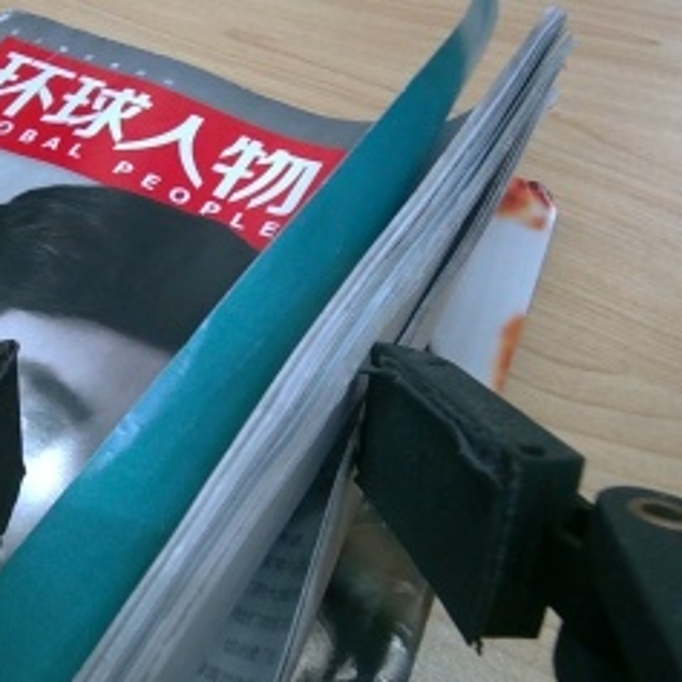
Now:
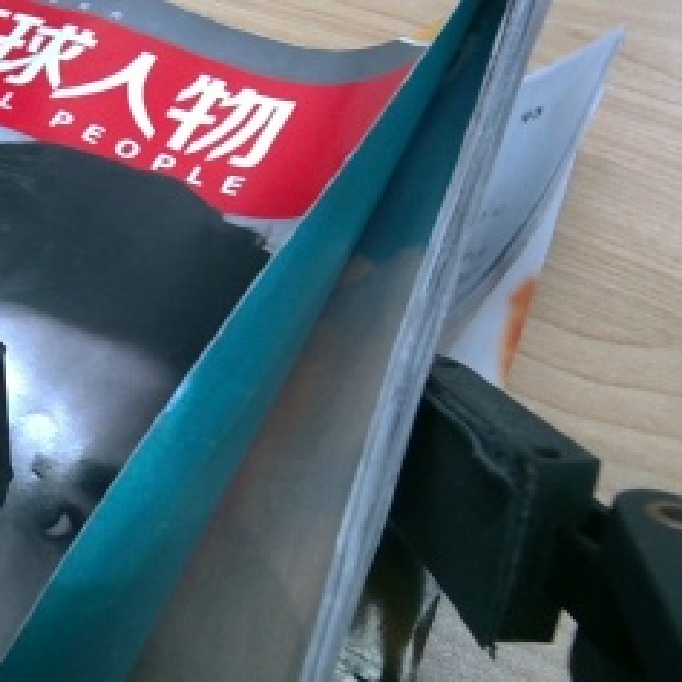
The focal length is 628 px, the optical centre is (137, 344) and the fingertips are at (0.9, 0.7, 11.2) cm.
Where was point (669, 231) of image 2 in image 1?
[628, 281]
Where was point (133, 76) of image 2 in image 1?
[184, 134]
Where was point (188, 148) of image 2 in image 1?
[231, 197]
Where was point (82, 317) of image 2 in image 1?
[143, 333]
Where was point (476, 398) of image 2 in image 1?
[464, 396]
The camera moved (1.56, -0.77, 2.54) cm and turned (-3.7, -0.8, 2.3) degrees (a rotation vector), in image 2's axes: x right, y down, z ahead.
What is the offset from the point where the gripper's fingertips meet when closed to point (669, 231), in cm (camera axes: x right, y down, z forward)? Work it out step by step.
Match in image 1: (628, 281)
Lens distortion: small, but there's too little parallax to triangulate reliably
Depth by eye ~ 13.7 cm
Right of the camera = (x - centre x) * depth / focal length = (669 - 137) * 13.7 / 628 = 11.6 cm
Down from the camera = (y - centre y) * depth / focal length = (231 - 344) * 13.7 / 628 = -2.5 cm
Offset = (right, down, depth) - fingertips = (11.6, -2.5, 13.7) - (0.9, 0.7, 11.2) = (10.7, -3.2, 2.5) cm
Would closing now pinch that exact spot? no
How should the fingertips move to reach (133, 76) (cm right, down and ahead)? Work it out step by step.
Match in image 1: (184, 134)
Lens distortion: small
Corrected for the turn = (184, 134) rotated by (3.7, 0.8, -2.3) degrees = (185, 86)
Parallax in x = 185 - 133 = 52 px
Pixels from centre = 185 - 137 = 48 px
Depth = (focal length * move right - pixels from centre * move ahead) / parallax = (628 * 1.56 - 48 * 2.54) / 52 = (979.68 - 121.92) / 52 = 857.76 / 52 = 16.5 cm
Right of the camera = (x - centre x) * depth / focal length = (133 - 137) * 16.5 / 628 = -0.1 cm
Down from the camera = (y - centre y) * depth / focal length = (76 - 344) * 16.5 / 628 = -7.0 cm
Offset = (right, down, depth) - fingertips = (-0.1, -7.0, 16.5) - (0.9, 0.7, 11.2) = (-1.0, -7.7, 5.3) cm
Would closing now pinch that exact spot? no
